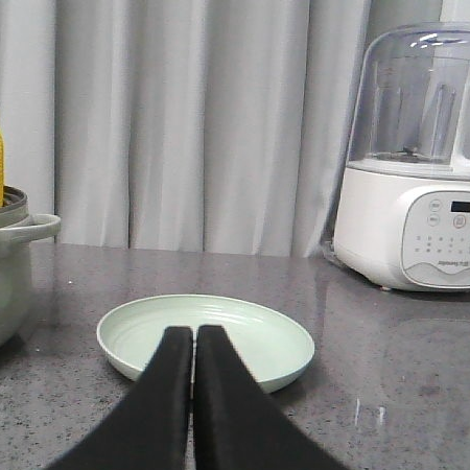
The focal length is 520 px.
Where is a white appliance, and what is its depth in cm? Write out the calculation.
Pixel: (422, 216)
Endpoints: (415, 289), (439, 23)
Apparent size = sqrt((439 - 415)^2 + (289 - 23)^2) = 267 px
Physical size ≈ 36.0 cm
Distance = focal length * physical size / apparent size = 520 * 36.0 / 267 = 70.1 cm
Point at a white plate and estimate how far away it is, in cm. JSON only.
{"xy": [276, 349], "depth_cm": 48.7}
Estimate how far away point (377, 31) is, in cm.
83.9
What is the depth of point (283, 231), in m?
0.893
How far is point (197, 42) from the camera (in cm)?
80.6
